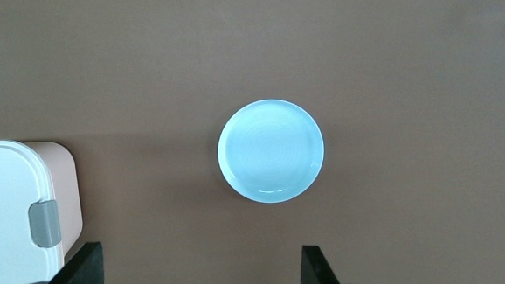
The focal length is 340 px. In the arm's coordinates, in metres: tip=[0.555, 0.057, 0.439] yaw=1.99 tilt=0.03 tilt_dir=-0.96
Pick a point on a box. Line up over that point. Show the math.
Box: at (14, 213)
Where the gripper would land: (225, 134)
Gap right in the image ≈ -0.291 m
Gap up in the image ≈ -0.088 m
Image right, in the arm's axes = (cos(yaw), sin(yaw)) = (cos(1.99), sin(1.99)) = (-0.407, 0.913)
Image up, in the arm's axes = (-sin(yaw), cos(yaw)) = (-0.913, -0.407)
Move = gap right × image right + gap up × image up = -0.291 × (-0.407, 0.913) + (-0.088) × (-0.913, -0.407) = (0.199, -0.230) m
Target = tip + move = (0.555, 0.057) + (0.199, -0.230) = (0.754, -0.173) m
Length of the move = √(0.199² + (-0.230)²) = 0.304 m
Already lined up (within 0.02 m)? 0.304 ≥ 0.02, so no
